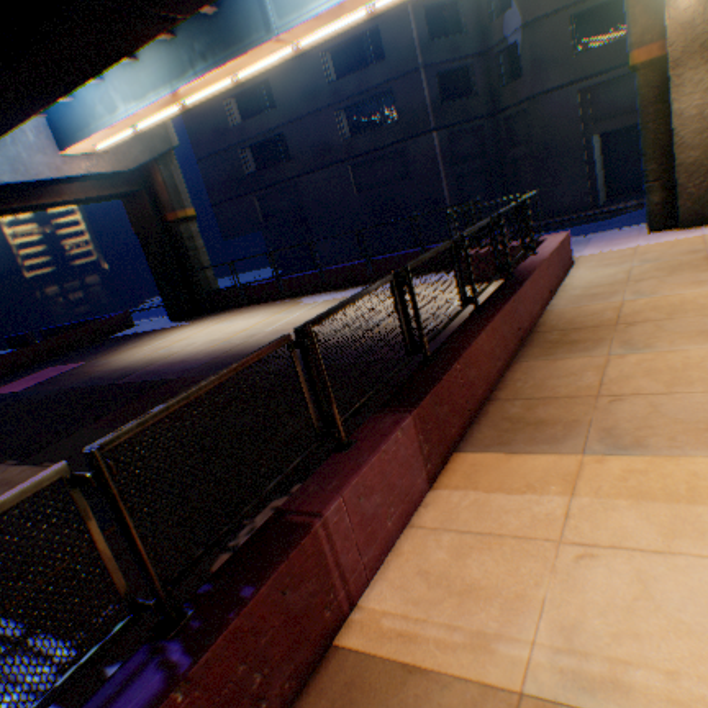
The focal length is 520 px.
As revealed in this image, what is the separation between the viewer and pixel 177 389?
1323cm

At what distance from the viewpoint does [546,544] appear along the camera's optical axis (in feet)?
14.7

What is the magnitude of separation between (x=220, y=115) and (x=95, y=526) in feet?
118

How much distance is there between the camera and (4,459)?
1132 centimetres

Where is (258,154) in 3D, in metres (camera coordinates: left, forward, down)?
(6.28, 35.15, -12.93)

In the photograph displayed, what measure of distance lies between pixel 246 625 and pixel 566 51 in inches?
1113

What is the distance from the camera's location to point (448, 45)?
28.0 m

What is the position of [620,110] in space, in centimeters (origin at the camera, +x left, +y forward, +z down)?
(-1222, 2493, -1109)

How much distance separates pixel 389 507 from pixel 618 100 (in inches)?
1042

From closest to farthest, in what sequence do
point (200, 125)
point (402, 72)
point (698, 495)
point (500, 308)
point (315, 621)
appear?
point (315, 621) → point (698, 495) → point (500, 308) → point (402, 72) → point (200, 125)

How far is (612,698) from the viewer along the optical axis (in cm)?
306

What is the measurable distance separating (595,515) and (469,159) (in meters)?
28.2

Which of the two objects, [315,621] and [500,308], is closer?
[315,621]

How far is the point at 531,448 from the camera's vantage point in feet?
19.9

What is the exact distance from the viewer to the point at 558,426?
6382mm

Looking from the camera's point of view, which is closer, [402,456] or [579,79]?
[402,456]

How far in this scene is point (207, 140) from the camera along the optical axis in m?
35.7

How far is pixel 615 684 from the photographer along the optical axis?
3.14 meters

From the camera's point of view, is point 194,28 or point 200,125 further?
point 200,125

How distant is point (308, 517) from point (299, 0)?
14.0 meters

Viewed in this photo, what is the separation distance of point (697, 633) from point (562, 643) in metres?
0.83

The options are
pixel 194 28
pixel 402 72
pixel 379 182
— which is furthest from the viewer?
pixel 379 182

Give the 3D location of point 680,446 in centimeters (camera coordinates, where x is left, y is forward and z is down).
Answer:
(-334, 534, 96)
